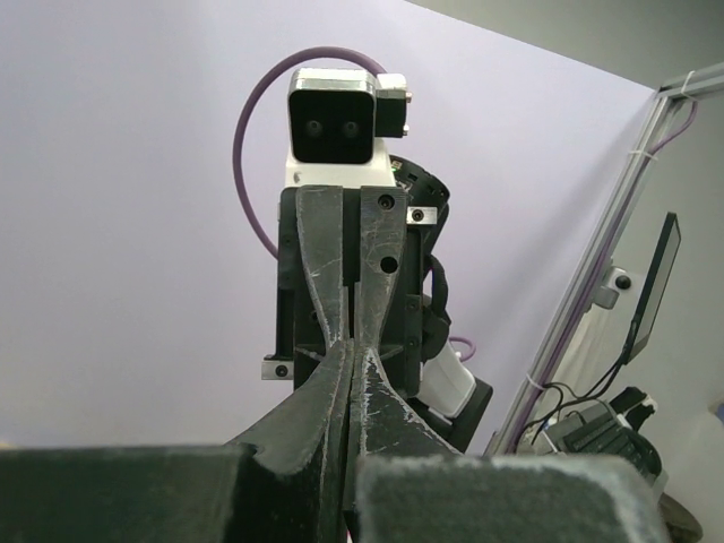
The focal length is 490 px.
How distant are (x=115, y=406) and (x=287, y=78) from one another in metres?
0.624

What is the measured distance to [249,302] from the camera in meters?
0.820

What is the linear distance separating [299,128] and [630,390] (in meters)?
1.451

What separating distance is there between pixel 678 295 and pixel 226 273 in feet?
7.803

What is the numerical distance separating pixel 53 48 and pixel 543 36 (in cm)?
192.2

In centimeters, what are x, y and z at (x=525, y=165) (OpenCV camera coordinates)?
(26.1, -16.8, 76.5)

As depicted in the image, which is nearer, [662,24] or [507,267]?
[507,267]

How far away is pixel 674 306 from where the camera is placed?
2363 millimetres

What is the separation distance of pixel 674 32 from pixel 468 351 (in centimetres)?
210.9

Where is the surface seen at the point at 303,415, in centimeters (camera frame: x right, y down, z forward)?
(-1.1, 2.7, 9.1)

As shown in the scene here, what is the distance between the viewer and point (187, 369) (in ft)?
2.758

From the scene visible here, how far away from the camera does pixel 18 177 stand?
786 mm

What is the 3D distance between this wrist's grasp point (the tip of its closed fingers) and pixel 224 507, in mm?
112

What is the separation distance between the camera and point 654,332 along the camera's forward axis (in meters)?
2.386

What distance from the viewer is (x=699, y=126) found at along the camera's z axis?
220.6 cm

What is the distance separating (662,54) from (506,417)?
81.02 inches

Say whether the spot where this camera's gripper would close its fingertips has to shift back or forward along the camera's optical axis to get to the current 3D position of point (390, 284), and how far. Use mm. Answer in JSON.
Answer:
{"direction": "forward", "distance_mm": 55}

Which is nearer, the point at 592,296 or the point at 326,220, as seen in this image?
the point at 326,220

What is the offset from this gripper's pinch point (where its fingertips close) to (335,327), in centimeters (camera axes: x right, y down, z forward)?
(-0.8, -0.5, 3.5)

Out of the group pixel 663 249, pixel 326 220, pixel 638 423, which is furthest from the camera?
pixel 638 423

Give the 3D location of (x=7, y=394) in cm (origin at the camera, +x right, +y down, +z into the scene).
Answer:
(-60.8, 21.1, 84.8)

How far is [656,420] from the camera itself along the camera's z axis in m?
2.496

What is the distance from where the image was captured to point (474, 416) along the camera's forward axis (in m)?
0.545

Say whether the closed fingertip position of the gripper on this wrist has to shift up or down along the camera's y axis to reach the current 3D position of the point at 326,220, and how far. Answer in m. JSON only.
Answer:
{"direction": "up", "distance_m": 0.049}

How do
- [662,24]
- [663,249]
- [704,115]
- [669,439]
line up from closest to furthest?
[663,249] → [662,24] → [704,115] → [669,439]

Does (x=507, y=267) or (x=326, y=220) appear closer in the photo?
(x=326, y=220)

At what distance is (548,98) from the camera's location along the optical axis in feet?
2.454
